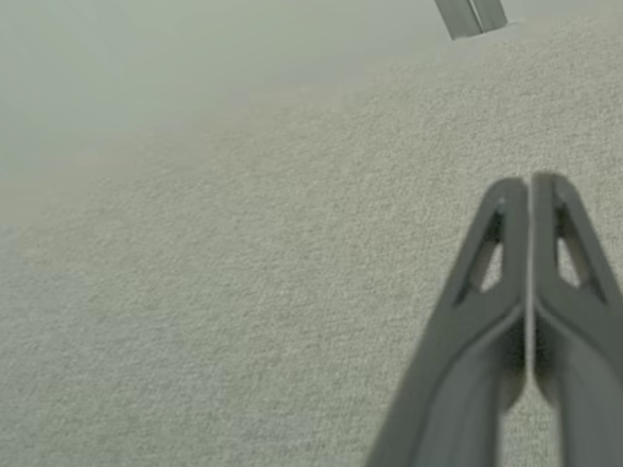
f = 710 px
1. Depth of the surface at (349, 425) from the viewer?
The camera is 26.6 centimetres from the surface at (349, 425).
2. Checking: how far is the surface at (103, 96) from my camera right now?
About 107.6 centimetres.
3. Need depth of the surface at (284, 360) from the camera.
The depth is 30.8 centimetres.
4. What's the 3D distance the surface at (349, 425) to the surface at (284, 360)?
I get 5.1 centimetres.
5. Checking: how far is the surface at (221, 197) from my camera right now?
That's 44.5 centimetres.
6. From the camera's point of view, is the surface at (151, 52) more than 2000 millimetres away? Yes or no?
no
